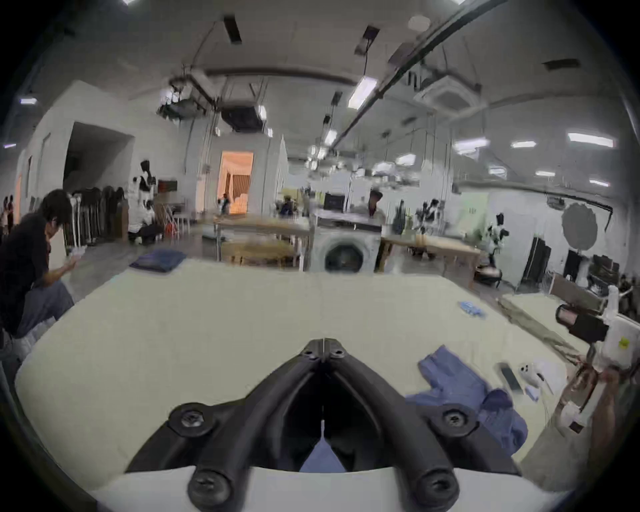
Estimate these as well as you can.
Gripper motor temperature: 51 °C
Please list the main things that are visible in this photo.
The photo shows a black gripper, a large pale table, blue cloth items, a front-loading washing machine, wooden tables, ceiling lights and several people.

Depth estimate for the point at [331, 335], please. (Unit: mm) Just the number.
559

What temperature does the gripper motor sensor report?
The gripper motor sensor reports a temperature of 51 °C.

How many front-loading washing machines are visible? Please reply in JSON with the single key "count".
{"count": 1}

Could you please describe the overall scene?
The view is a wide-angle image of a large indoor workspace with white walls and rows of ceiling lights. A broad, pale surface fills the foreground beneath a black gripper, with some blue fabric lying on it. A person in dark clothing sits at the left, and further tables and equipment stand in the background.

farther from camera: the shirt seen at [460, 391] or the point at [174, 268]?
point at [174, 268]

